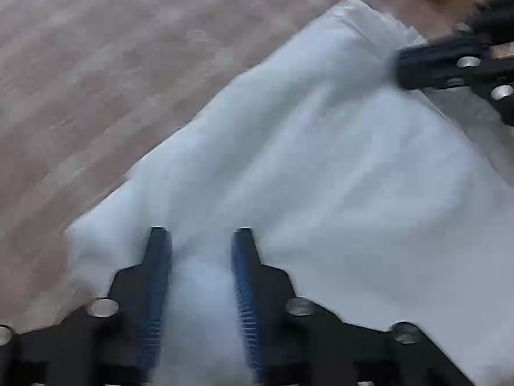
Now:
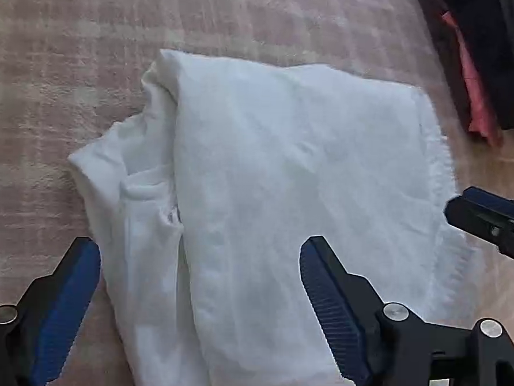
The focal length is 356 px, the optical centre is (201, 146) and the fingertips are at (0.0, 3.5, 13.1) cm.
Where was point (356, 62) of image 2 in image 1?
[275, 17]
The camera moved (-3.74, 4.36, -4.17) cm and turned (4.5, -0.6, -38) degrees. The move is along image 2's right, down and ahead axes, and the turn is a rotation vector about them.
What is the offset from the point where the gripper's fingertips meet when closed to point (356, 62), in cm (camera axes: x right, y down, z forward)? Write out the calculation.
In image 1: (275, 17)
Lens distortion: too large to triangulate
Estimated depth: about 23.3 cm
Right of the camera: about 11.1 cm
Down from the camera: about -6.0 cm
From the fingertips = (right, down, depth) - fingertips = (11.1, -6.0, 23.3) - (0.0, 3.5, 13.1) = (11.1, -9.5, 10.2) cm
Would closing now pinch that exact spot? no
